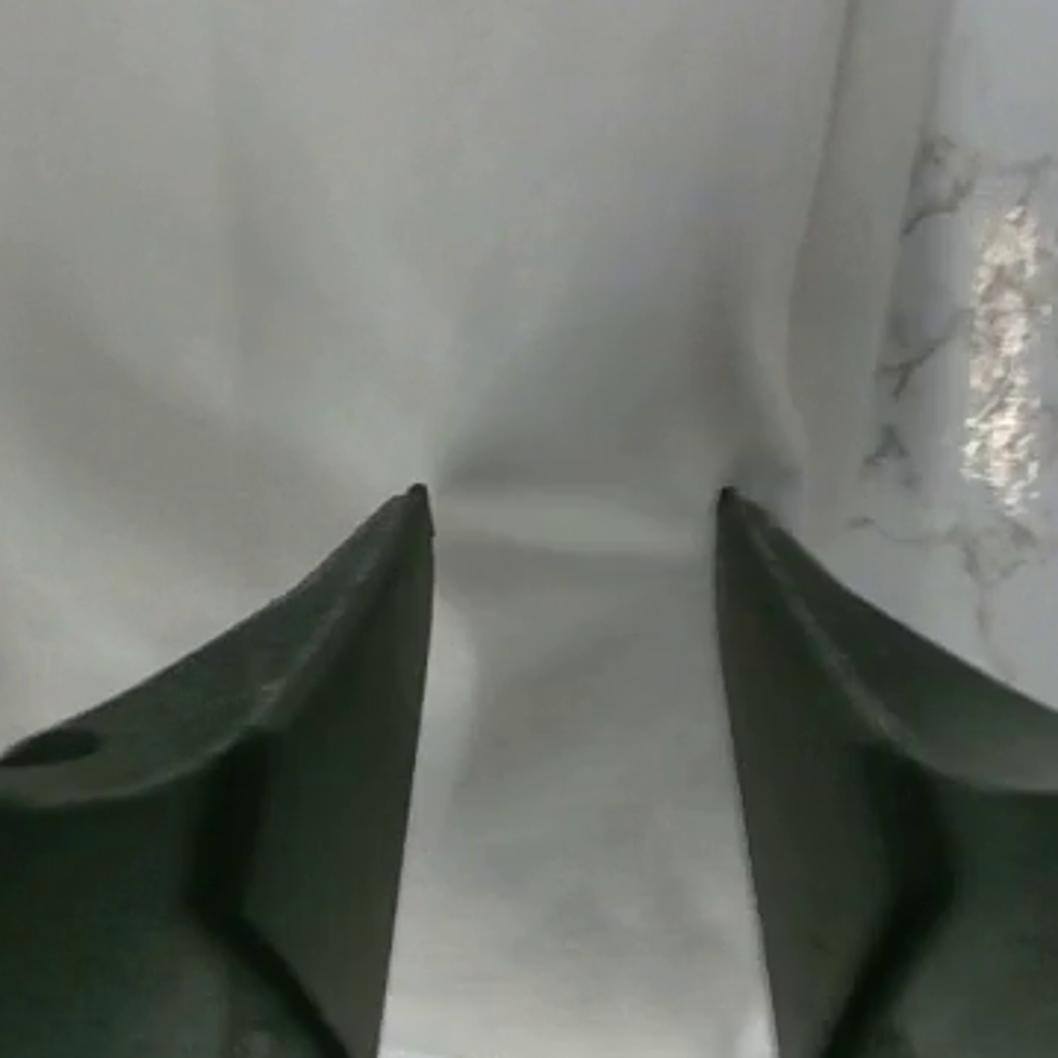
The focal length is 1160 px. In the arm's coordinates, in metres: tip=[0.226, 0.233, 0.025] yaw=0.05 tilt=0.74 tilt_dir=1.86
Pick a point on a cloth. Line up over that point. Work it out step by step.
Cloth: at (243, 95)
Where the gripper would land: (590, 499)
Offset right in the picture ≈ -0.048 m
Offset up in the picture ≈ 0.055 m
Picture right, in the arm's axes = (cos(yaw), sin(yaw)) = (cos(0.05), sin(0.05)) = (0.999, 0.050)
Picture up, in the arm's axes = (-sin(yaw), cos(yaw)) = (-0.050, 0.999)
Move = offset right × picture right + offset up × picture up = -0.048 × (0.999, 0.050) + 0.055 × (-0.050, 0.999) = (-0.051, 0.053) m
Goal = tip + move = (0.226, 0.233) + (-0.051, 0.053) = (0.175, 0.286) m
Length of the move = √((-0.051)² + 0.053²) = 0.074 m
Lined up before moving (within 0.02 m)? 0.074 ≥ 0.02, so no
